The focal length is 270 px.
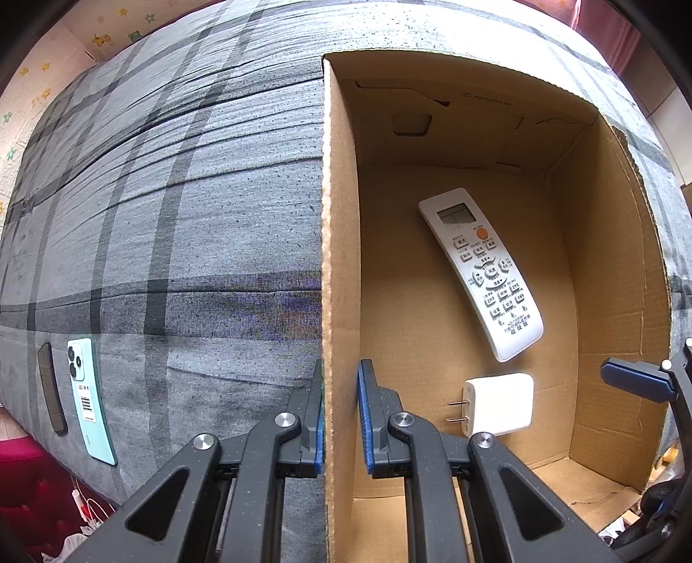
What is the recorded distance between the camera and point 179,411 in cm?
19.4

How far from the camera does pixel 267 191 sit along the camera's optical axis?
0.220 meters

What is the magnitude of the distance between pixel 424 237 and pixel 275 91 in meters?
0.256

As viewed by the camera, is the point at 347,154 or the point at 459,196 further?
the point at 459,196

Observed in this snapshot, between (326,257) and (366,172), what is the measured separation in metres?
0.159

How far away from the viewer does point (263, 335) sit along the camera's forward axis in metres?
0.199

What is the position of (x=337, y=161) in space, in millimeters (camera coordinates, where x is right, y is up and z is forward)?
(-2, 58, 101)

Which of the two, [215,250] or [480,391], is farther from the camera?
[215,250]

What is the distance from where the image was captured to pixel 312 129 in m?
0.228

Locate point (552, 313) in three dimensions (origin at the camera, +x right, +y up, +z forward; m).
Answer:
(0.185, -0.012, 0.178)

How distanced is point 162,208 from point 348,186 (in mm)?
232

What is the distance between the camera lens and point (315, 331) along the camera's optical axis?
19.6cm

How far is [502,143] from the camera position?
0.544 feet

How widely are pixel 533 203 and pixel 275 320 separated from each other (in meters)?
0.258

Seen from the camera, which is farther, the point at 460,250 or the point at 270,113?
the point at 270,113

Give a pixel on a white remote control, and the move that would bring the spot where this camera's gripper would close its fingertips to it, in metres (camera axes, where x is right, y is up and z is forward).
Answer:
(482, 273), offset (0.101, 0.053, 0.040)

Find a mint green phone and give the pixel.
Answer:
(89, 399)

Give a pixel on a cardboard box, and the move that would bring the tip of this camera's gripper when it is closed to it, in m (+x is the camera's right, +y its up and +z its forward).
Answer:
(341, 217), offset (0.000, 0.067, -0.029)

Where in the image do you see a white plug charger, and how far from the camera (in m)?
(498, 405), 0.149 m

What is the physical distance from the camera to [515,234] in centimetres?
19.1

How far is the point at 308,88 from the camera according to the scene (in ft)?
0.783
